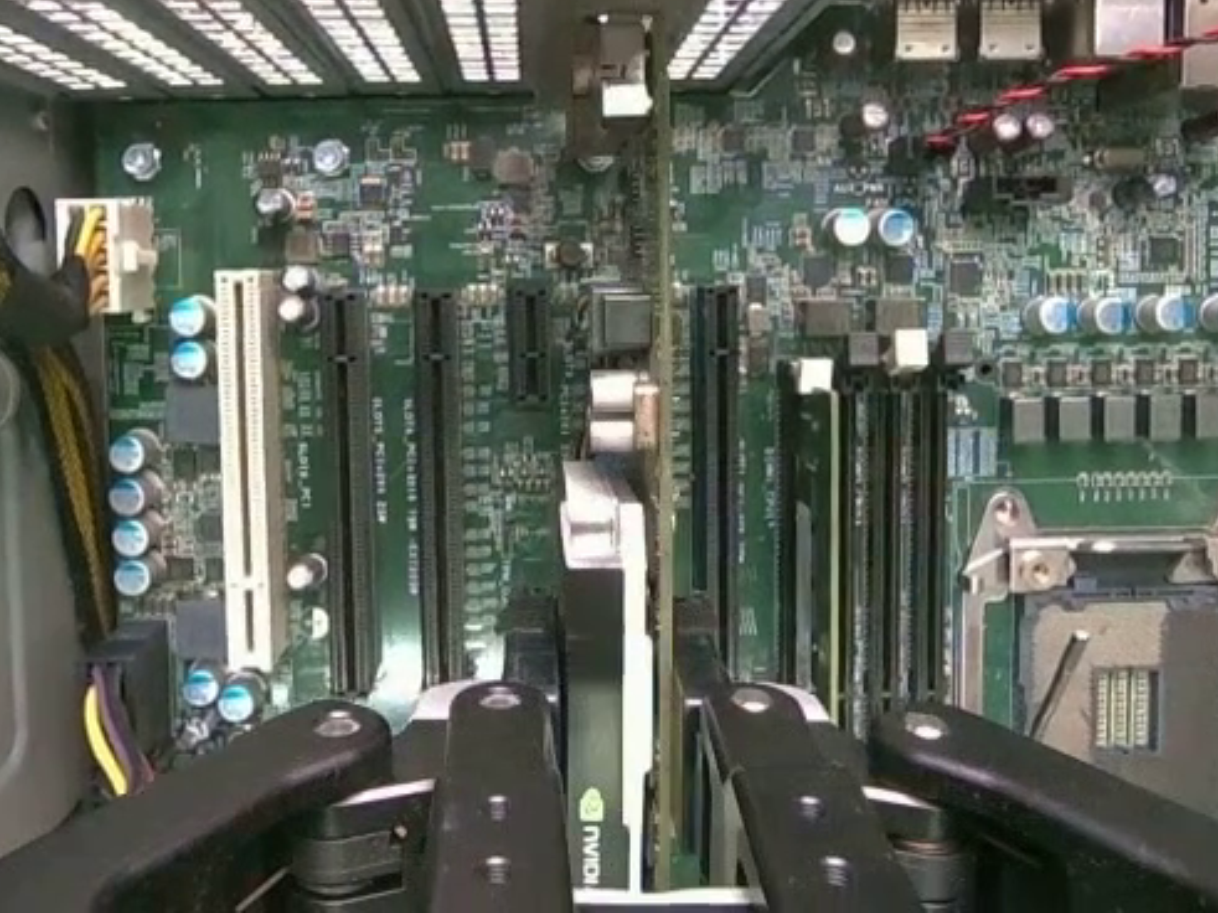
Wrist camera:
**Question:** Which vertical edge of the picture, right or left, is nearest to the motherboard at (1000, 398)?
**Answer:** Right.

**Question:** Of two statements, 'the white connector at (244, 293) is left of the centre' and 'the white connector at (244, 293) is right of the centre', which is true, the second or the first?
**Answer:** The first.

